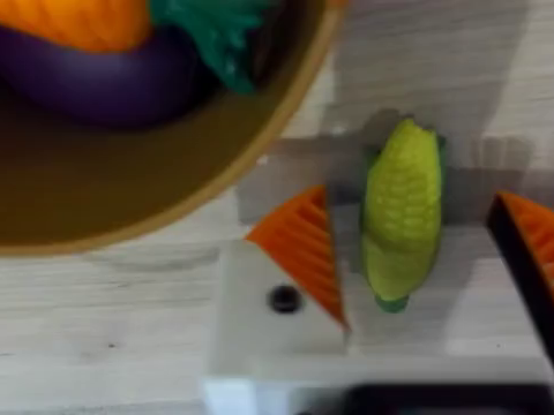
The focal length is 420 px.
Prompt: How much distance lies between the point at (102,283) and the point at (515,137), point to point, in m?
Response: about 0.216m

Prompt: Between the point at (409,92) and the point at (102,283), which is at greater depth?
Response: the point at (102,283)

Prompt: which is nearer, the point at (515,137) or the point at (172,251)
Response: the point at (515,137)

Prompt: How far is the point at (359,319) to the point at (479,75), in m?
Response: about 0.140m

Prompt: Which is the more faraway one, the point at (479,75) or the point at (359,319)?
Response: the point at (359,319)

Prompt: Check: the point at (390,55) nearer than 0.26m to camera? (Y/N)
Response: Y

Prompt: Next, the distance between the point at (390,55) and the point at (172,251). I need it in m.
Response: about 0.140m

